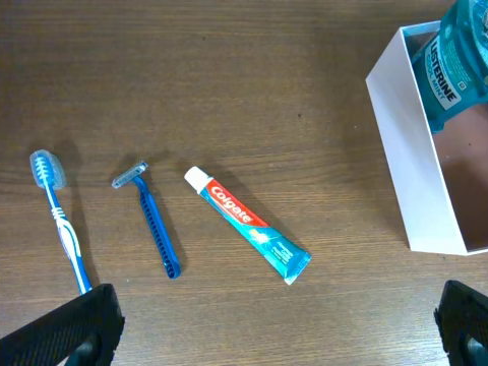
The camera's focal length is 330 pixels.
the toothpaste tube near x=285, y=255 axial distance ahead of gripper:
182 mm
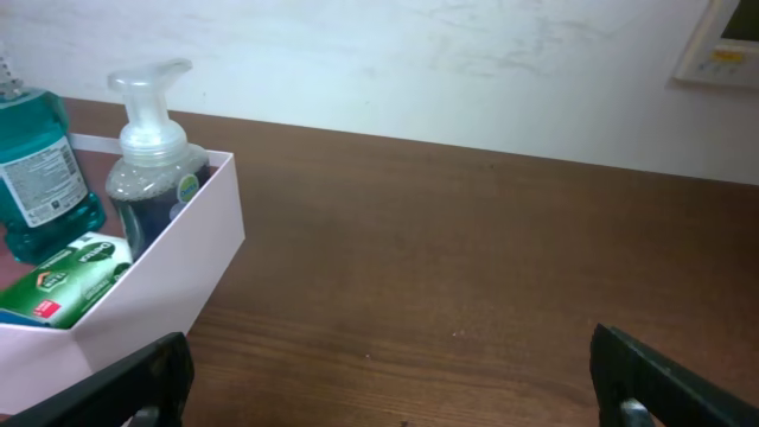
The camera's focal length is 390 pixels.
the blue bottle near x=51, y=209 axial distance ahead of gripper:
209 mm
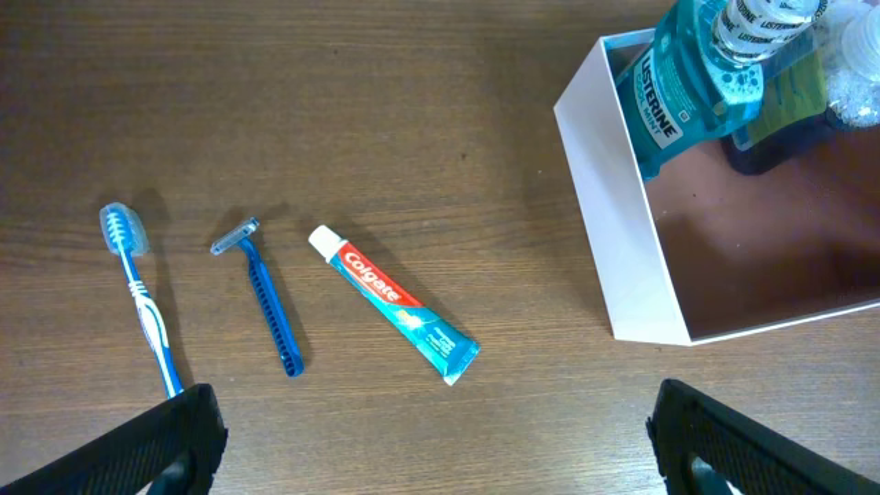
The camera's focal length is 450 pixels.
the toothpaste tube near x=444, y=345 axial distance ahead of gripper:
182 mm
